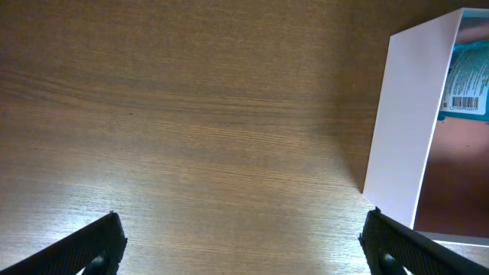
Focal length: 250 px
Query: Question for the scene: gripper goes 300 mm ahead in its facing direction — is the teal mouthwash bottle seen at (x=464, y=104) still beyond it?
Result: No
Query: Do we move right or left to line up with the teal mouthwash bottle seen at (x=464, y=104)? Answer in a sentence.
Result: To bring the tool in line with the teal mouthwash bottle seen at (x=464, y=104), nudge it right.
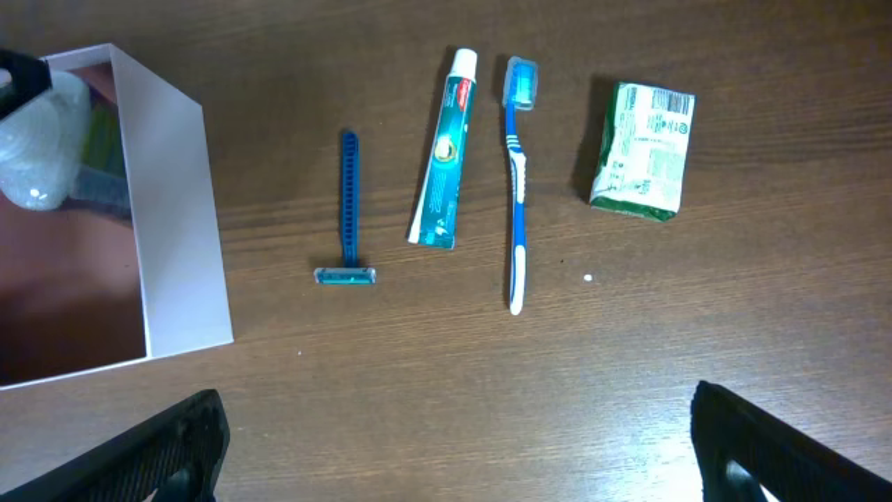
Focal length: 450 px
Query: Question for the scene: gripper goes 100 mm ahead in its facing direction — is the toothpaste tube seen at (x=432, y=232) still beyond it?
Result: Yes
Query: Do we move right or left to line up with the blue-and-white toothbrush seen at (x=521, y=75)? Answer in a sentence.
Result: To bring the tool in line with the blue-and-white toothbrush seen at (x=521, y=75), nudge it right.
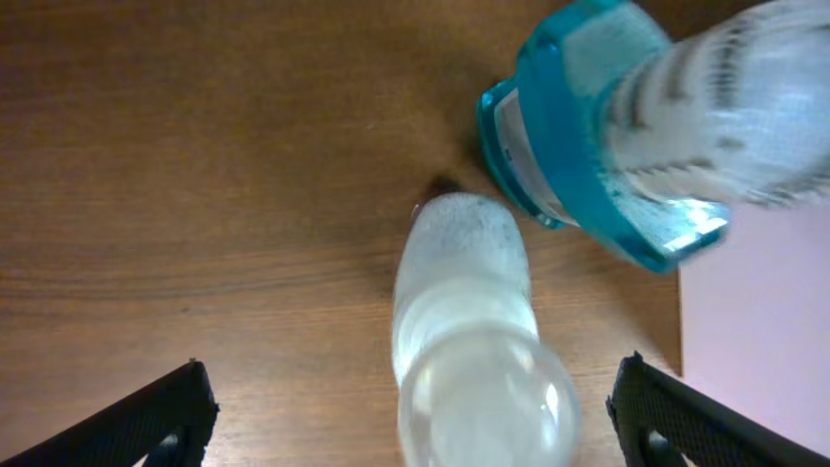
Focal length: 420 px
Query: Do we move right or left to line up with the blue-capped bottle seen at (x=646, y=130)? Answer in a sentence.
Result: To bring the tool in line with the blue-capped bottle seen at (x=646, y=130), nudge it right.
